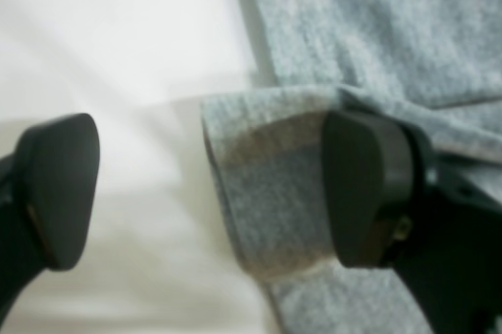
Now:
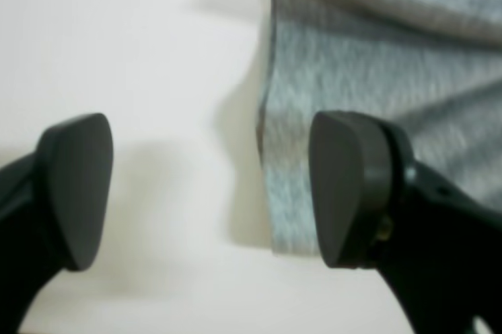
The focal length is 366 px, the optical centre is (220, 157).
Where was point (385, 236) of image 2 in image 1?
on the gripper
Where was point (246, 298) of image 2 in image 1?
out of view
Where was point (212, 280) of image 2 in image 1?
out of view
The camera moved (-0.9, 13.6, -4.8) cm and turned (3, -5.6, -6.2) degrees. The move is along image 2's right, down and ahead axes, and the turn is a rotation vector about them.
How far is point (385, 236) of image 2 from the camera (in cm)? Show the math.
Match in image 1: it moves with the camera, so can't triangulate
Depth: about 8.0 cm
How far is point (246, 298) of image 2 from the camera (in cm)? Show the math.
Match in image 1: out of view, so can't triangulate
Depth: about 22.0 cm
